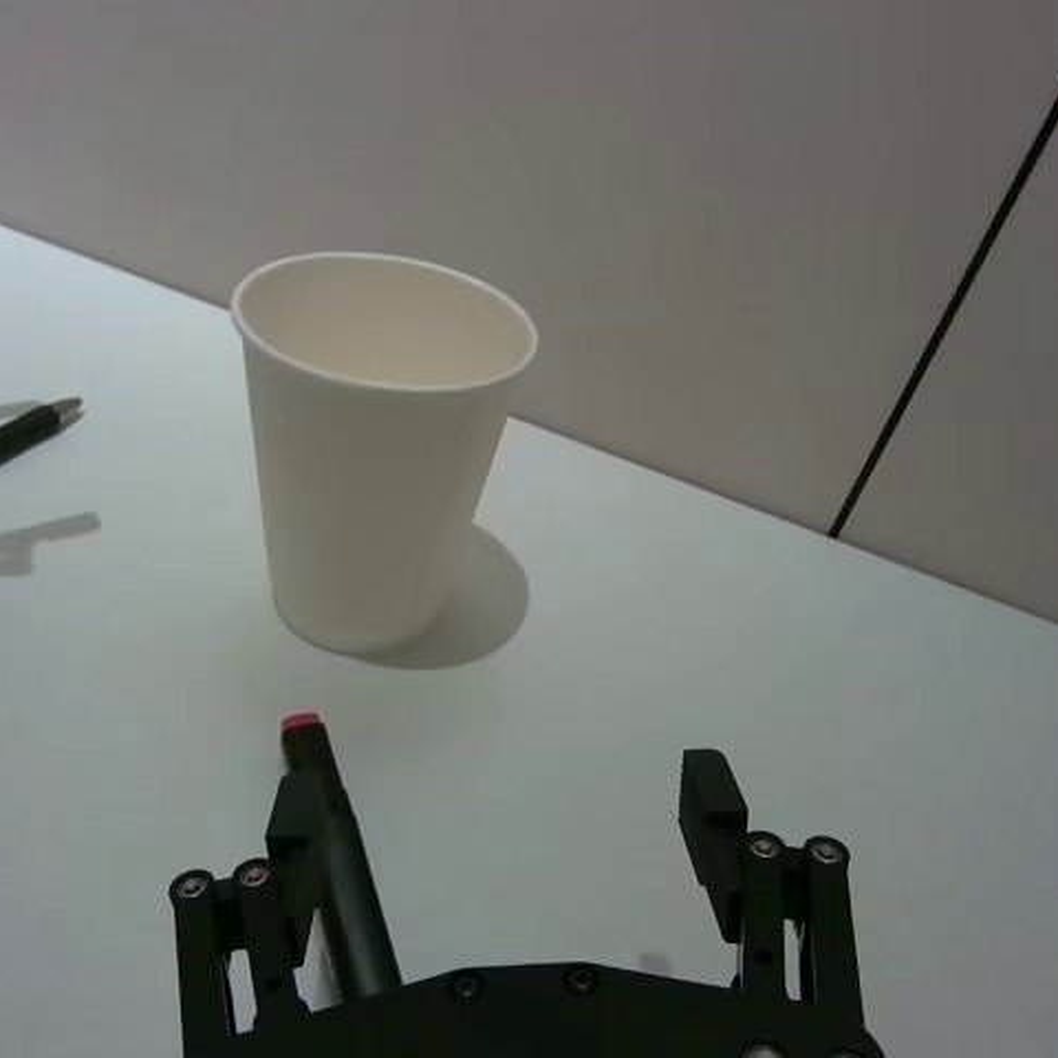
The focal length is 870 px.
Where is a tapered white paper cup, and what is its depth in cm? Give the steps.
Location: (384, 362)
Edges: (373, 254), (427, 625)
Span in pixels = sqrt((427 - 373)^2 + (625 - 254)^2) = 375 px
True span ≈ 13.4 cm
Distance = focal length * true span / span in pixels = 870 * 13.4 / 375 = 31.1 cm
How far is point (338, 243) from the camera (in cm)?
45.4
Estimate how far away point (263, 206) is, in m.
0.460
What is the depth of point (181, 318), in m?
0.490
